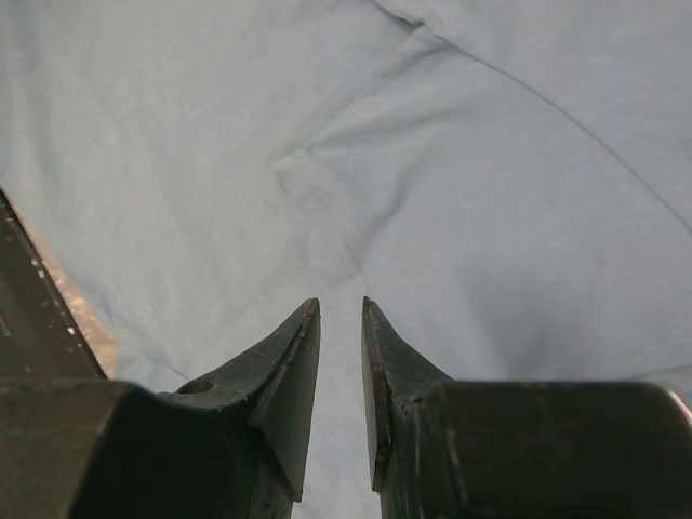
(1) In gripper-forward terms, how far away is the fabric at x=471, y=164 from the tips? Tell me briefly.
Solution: Estimated 10.7 cm.
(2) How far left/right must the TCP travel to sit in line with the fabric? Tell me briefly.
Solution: Around 6.9 cm right.
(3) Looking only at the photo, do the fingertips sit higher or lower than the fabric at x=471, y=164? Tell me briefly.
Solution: The fingertips are lower in the photo.
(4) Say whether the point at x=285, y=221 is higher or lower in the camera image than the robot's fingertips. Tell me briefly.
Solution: The point at x=285, y=221 is higher in the camera image.
